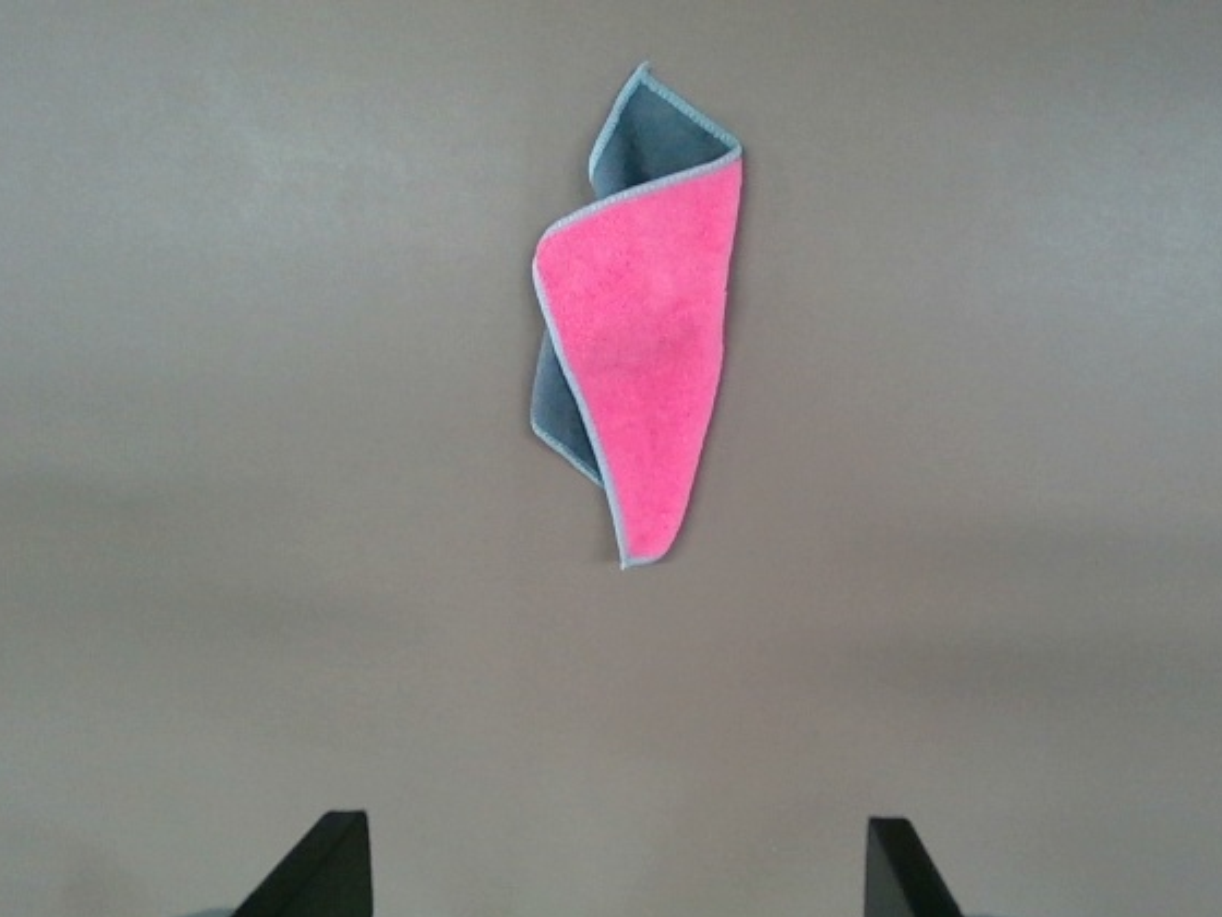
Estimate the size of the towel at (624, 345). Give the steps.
Real size ≈ 26.9 cm
Opposite edges: (608, 501), (652, 77)
Apparent size = √((652 - 608)² + (501 - 77)²) = 426 px
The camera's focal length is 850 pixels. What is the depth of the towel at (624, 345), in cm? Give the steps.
Distance = focal length × real size / apparent size = 850 × 26.9 / 426 = 53.7 cm
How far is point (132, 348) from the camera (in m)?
0.566
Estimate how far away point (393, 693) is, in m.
0.625
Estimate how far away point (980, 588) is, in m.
0.596
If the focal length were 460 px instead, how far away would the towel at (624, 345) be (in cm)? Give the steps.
Distance = focal length × real size / apparent size = 460 × 26.9 / 426 = 29.0 cm
